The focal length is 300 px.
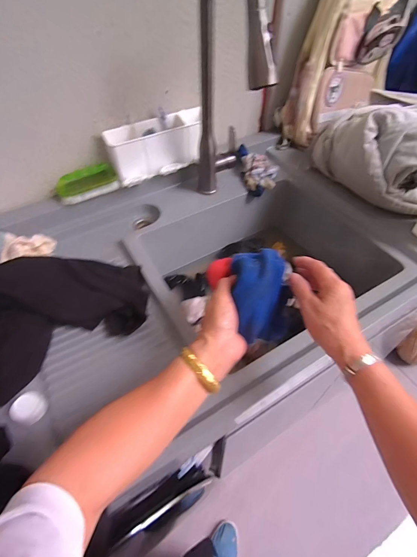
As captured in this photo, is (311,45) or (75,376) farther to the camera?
(311,45)

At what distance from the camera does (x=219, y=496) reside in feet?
3.618

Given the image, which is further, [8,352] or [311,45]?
[311,45]

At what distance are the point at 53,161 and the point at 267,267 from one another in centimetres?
62.2

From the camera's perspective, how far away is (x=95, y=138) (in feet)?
2.239

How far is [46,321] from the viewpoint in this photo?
510 millimetres

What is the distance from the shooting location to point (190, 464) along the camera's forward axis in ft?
1.997

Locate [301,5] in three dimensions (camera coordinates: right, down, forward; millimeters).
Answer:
(219, -640, 701)

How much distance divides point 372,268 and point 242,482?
0.923 metres

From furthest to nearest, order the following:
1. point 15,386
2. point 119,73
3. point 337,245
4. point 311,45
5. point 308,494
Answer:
point 308,494
point 337,245
point 311,45
point 119,73
point 15,386

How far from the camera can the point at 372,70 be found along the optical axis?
34.77 inches

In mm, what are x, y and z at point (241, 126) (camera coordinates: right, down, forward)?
(92, -428, 841)

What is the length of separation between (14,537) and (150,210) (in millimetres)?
654

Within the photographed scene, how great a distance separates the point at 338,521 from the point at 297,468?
0.651 feet

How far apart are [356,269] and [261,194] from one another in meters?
0.364

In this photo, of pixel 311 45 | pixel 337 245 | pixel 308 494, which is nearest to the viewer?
pixel 311 45

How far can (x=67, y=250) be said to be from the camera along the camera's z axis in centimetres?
69.9

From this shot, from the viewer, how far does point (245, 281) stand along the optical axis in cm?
38.7

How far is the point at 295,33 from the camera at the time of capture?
2.428ft

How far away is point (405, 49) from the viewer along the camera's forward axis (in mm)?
909

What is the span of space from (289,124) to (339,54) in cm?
19.3

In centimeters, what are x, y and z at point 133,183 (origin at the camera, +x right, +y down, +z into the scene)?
(-18.1, -22.8, 71.7)

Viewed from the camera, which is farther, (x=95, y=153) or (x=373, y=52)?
(x=373, y=52)
